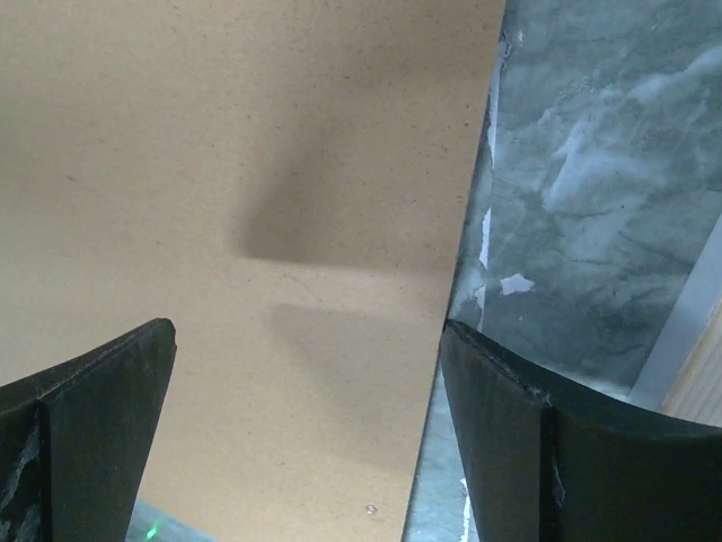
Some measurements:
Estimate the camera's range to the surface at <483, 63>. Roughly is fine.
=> 115 mm
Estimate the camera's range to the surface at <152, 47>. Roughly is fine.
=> 146 mm
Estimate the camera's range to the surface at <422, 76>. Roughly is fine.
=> 121 mm
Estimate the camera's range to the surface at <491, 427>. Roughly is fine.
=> 107 mm
